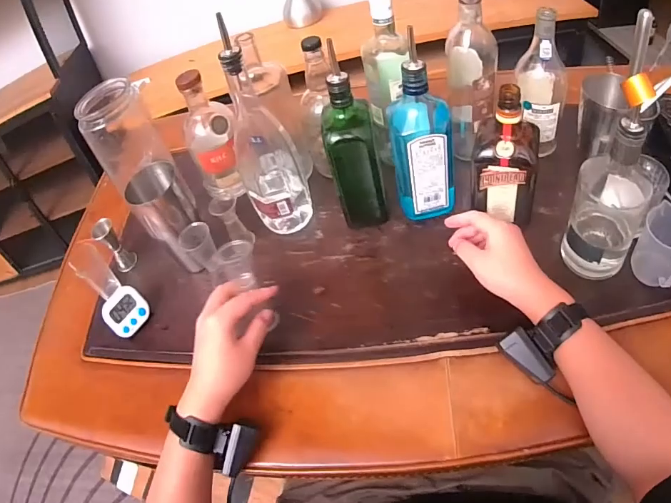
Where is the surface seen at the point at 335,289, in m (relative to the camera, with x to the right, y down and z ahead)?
(-0.001, 0.050, 0.592)

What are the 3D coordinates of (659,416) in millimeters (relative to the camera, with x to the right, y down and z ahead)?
(297, 173, 316)

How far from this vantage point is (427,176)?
55.9 cm

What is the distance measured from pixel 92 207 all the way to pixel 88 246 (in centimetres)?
22.4

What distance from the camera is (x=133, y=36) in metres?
1.565

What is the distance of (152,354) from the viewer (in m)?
0.605

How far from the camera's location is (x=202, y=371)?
44.0 centimetres

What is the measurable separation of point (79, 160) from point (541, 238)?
148.9cm

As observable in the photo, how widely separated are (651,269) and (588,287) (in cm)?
9.6

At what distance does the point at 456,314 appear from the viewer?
1.721 ft

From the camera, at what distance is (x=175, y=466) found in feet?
1.338

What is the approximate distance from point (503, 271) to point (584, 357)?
0.429 ft

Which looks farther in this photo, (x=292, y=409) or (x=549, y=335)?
(x=292, y=409)

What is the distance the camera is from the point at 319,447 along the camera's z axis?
1.547 feet

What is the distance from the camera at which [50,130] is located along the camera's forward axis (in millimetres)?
1241

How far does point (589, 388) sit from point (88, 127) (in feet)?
2.262

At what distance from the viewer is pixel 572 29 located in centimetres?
134.1

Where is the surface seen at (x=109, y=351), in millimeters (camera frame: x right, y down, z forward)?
(-350, 159, 600)

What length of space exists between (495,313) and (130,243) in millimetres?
612
